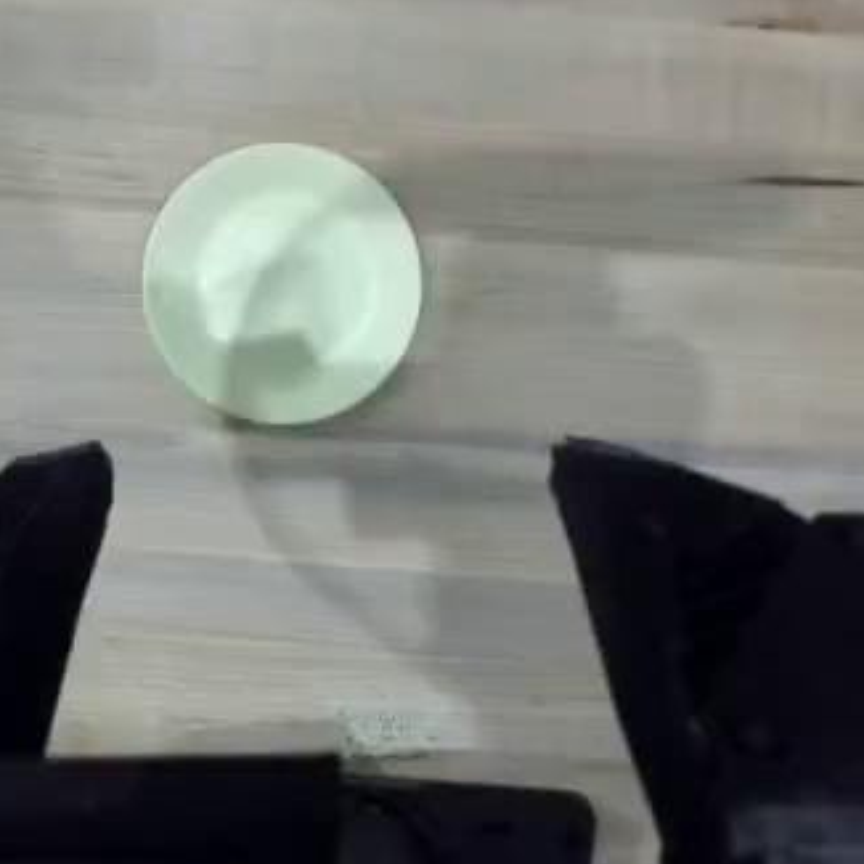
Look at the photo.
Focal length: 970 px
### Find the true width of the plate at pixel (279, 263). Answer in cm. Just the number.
11.5

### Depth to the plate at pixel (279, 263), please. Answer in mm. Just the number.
399

